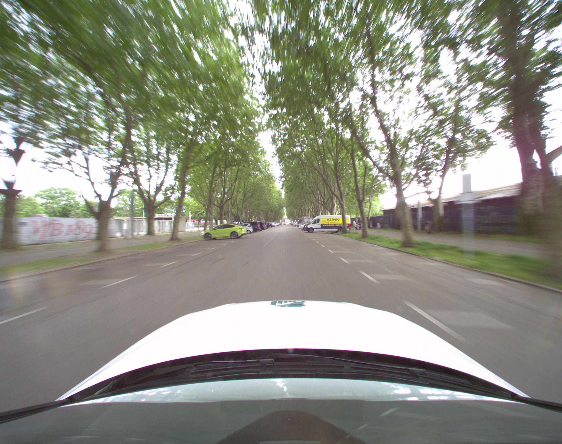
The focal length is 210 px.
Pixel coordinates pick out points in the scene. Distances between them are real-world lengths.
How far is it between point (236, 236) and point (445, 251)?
16950mm

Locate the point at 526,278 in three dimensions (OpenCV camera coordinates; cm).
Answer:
(681, 161, 593)

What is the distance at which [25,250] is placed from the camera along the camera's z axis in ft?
44.6

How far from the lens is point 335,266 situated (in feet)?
23.2

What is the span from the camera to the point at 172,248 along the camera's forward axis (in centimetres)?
1522

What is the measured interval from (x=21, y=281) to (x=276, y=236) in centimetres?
1712

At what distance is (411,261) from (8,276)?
15.0 m

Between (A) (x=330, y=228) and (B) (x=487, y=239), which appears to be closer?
(B) (x=487, y=239)

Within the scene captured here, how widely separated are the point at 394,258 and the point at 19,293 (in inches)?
474

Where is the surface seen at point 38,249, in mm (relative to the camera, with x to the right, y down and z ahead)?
(-16561, 1914, 14149)

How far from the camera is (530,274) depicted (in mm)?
6094

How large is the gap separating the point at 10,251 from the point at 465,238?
29.3 m

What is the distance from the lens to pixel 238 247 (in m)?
13.2

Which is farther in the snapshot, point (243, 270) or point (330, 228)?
point (330, 228)

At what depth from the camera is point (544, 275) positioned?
581cm

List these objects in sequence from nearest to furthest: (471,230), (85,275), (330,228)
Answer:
(85,275), (471,230), (330,228)

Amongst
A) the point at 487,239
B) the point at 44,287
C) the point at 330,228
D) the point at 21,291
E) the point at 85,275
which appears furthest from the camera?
the point at 330,228

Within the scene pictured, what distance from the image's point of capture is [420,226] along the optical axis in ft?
73.7

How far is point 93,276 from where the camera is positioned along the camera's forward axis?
22.4 ft

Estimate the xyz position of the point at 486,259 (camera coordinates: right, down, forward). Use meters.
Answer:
(8.00, 1.51, 8.36)

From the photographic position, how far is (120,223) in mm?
45028

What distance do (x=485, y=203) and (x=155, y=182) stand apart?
39413mm

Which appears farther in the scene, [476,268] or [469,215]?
[469,215]
